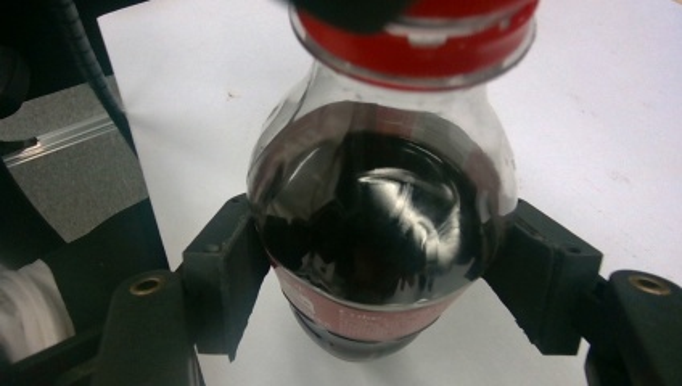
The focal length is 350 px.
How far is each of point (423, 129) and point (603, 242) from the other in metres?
0.191

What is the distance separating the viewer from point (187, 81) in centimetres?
29.7

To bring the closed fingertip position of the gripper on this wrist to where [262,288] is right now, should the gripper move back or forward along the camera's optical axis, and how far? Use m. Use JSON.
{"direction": "forward", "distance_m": 0.081}

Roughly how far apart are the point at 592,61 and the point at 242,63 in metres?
0.293

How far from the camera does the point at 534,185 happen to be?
0.221m

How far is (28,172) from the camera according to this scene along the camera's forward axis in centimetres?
96.7

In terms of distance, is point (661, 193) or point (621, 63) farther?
point (621, 63)

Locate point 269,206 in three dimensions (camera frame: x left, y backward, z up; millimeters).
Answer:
(16, -77, -3)

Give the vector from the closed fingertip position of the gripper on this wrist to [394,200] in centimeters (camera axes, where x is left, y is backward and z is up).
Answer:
(-0.2, 4.4, 0.5)

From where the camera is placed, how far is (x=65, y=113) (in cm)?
108.5

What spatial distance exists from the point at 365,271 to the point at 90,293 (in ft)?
0.970

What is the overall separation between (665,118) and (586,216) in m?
0.113

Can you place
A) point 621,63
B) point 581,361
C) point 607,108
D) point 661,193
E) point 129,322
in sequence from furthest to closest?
point 621,63 → point 607,108 → point 661,193 → point 581,361 → point 129,322

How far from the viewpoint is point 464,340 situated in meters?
0.174

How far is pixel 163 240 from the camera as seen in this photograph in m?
0.215

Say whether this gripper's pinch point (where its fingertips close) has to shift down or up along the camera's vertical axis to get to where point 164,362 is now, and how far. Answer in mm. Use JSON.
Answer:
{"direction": "down", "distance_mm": 18}

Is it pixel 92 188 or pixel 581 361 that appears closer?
pixel 581 361

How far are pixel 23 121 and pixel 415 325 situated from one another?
1433mm

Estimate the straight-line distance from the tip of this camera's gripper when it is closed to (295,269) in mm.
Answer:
42

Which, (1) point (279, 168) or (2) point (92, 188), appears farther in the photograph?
(2) point (92, 188)

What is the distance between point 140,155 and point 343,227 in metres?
0.239

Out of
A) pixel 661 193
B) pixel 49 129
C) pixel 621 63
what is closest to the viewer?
pixel 661 193

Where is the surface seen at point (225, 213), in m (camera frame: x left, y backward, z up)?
(0.029, -0.089, -0.005)

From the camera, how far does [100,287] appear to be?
10.97 inches

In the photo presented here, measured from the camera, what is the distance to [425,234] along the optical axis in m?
0.069

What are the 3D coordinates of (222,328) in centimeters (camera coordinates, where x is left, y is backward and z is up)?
(2.5, -7.3, -2.8)

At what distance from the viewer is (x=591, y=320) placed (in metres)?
0.069
